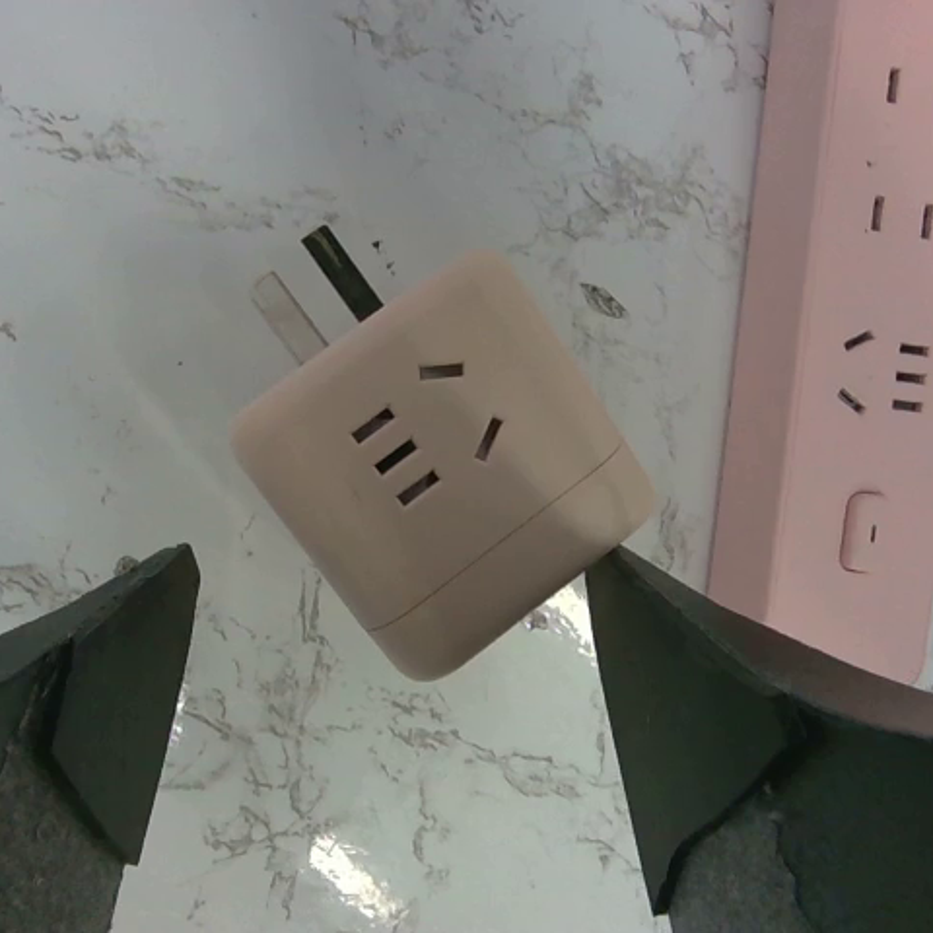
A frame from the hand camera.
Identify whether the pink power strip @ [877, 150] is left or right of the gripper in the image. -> Right, that's it.
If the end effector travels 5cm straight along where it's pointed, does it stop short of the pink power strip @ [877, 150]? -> yes
